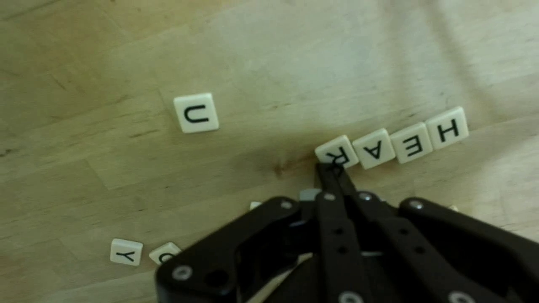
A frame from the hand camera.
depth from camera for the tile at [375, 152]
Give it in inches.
Its depth is about 6.5 in.
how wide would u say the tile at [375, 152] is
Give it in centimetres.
That'd be about 1.8 cm.
